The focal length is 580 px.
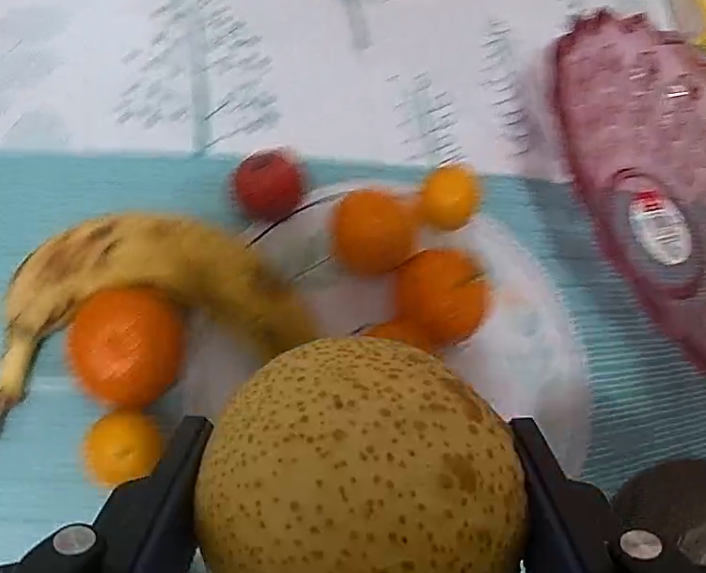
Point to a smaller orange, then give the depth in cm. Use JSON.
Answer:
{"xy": [121, 446], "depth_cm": 18.4}

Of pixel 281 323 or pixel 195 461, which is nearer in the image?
pixel 195 461

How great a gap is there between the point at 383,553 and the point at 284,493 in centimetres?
1.7

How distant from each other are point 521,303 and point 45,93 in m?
0.276

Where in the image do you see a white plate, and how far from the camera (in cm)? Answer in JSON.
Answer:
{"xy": [542, 343], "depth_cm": 29.4}

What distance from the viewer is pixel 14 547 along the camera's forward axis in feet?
0.604

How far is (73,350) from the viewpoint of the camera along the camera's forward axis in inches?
7.72

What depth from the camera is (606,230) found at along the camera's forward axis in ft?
0.801

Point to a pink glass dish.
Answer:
[693,211]

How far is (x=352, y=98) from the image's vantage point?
31.7cm

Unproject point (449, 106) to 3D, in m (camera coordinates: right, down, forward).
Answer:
(0.059, -0.110, 0.338)

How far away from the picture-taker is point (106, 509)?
8.4 cm

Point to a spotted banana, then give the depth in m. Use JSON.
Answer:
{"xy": [157, 258], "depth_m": 0.219}

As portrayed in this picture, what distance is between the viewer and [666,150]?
14.92 inches

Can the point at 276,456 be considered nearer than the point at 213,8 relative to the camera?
Yes

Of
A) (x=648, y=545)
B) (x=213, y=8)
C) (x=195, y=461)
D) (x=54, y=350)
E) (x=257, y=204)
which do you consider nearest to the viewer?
(x=648, y=545)

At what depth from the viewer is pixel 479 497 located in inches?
3.31

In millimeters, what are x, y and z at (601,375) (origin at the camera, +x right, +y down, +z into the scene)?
(138, 50, 299)

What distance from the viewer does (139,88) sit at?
0.277 metres

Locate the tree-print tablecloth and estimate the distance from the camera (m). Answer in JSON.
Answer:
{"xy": [185, 23], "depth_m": 0.303}

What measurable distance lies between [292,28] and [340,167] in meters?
0.103

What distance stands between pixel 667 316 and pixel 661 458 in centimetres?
11.0

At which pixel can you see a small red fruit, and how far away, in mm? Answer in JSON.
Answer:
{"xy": [267, 183], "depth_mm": 249}
